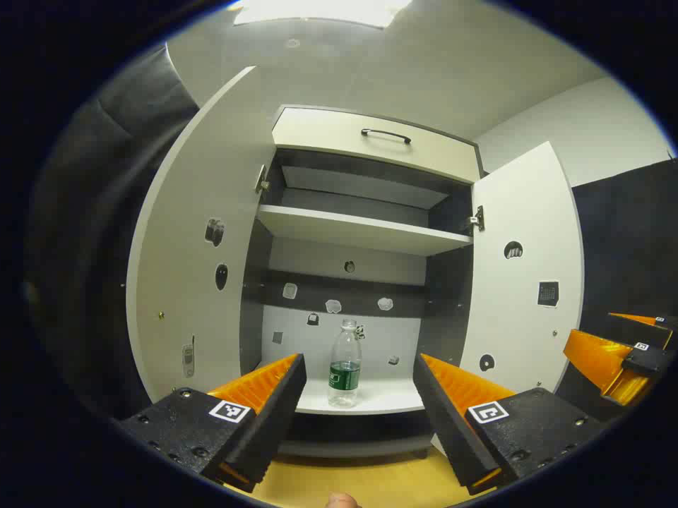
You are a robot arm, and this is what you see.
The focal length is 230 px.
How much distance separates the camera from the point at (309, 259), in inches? I'd estimate 25.5 inches.
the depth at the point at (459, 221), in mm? The camera is 503 millimeters from the point at (459, 221).
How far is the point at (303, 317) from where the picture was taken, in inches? Maybe 24.5 inches.
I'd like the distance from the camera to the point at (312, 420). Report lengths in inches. 19.1 inches, roughly.
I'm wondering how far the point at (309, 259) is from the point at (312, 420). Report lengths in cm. 55.1 centimeters or so.
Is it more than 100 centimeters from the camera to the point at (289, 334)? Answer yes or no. No
